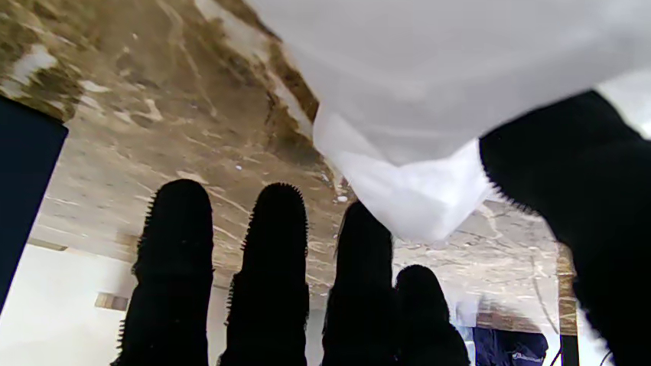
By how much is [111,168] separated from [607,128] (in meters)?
0.190

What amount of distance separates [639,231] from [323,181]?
0.129m

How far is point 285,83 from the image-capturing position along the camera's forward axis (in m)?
0.110

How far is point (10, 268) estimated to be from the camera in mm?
129

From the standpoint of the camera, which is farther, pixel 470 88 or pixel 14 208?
pixel 14 208

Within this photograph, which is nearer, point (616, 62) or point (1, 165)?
point (616, 62)

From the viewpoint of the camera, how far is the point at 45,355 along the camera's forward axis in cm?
49.8

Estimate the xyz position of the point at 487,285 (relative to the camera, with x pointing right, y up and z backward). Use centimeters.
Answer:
(13.6, -8.6, -33.8)

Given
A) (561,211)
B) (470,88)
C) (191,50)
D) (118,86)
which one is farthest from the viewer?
(118,86)

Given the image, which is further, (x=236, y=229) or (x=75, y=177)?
(x=236, y=229)

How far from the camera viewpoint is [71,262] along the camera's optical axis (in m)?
0.536

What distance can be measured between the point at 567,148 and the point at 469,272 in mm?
254

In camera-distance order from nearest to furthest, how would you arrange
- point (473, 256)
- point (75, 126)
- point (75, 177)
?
point (75, 126)
point (75, 177)
point (473, 256)

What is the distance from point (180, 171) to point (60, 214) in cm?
16.5

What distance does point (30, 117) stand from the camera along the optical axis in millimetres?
142

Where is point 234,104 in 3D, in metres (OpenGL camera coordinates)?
(-0.026, 0.023, -0.124)

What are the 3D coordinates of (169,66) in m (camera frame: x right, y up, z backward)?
(-0.040, 0.030, -0.112)

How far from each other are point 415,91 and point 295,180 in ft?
0.314

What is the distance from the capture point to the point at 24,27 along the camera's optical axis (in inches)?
4.11

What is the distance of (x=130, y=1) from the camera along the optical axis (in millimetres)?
91

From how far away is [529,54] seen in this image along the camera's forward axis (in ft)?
0.242

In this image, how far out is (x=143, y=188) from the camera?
0.696ft

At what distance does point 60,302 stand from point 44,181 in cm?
46.7
